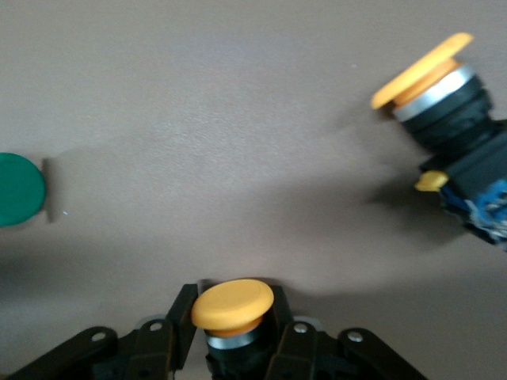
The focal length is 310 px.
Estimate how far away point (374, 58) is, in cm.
13.8
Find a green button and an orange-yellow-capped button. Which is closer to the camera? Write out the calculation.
Green button: at (21, 181), depth ≈ 16.5 cm
Orange-yellow-capped button: at (236, 304), depth ≈ 13.2 cm
Compare the depths: 13.2 < 16.5
Closer to the camera: orange-yellow-capped button
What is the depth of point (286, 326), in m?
0.117
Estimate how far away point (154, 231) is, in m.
0.167
